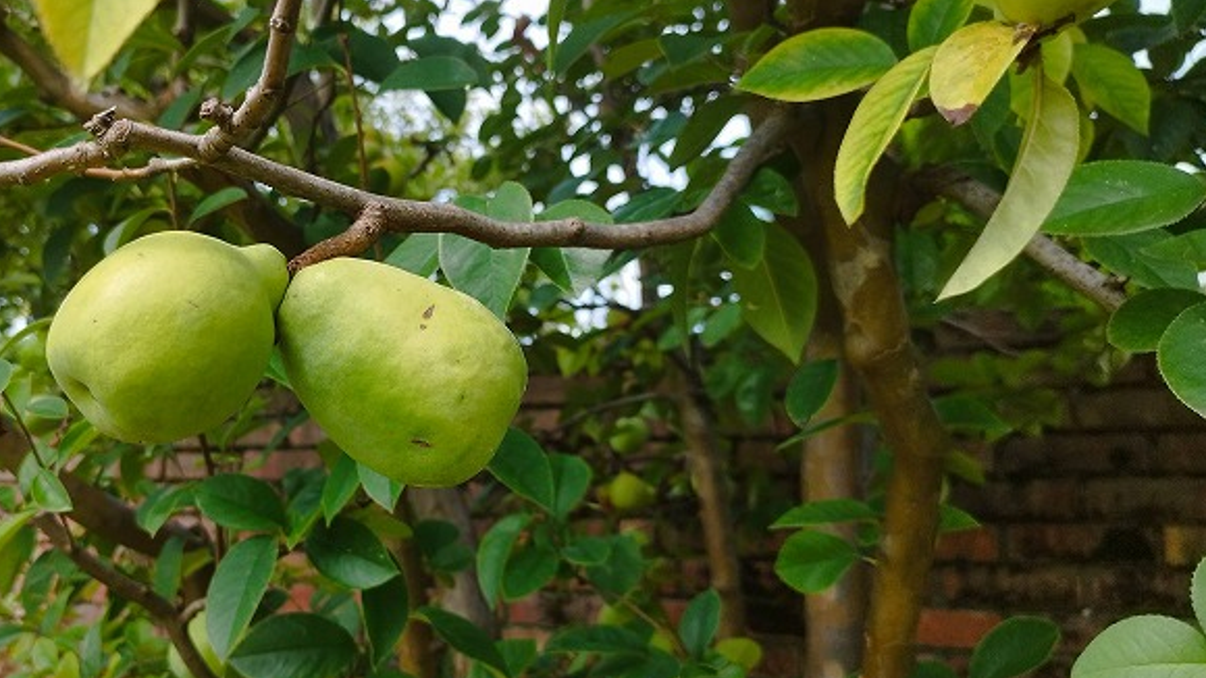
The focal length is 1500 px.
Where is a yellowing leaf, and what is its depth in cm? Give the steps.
Location: (1026, 186)
Endpoints: (972, 290), (1071, 94)
Apparent span = √((1071 − 972)² + (290 − 94)²) = 220 px
True span ≈ 9.1 cm
Depth = focal length × true span ÷ apparent span = 1500 × 9.1 ÷ 220 = 62.0 cm
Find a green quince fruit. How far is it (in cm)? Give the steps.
Location: (400, 369)
Endpoints: (287, 290), (500, 441)
Apparent span = √((500 − 287)² + (441 − 290)²) = 261 px
True span ≈ 11.0 cm
Depth = focal length × true span ÷ apparent span = 1500 × 11.0 ÷ 261 = 63.2 cm
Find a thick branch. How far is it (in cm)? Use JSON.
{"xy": [273, 177], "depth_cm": 59.1}
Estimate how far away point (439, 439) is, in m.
0.631
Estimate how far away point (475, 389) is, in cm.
62.7
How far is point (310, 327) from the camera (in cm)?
65.0
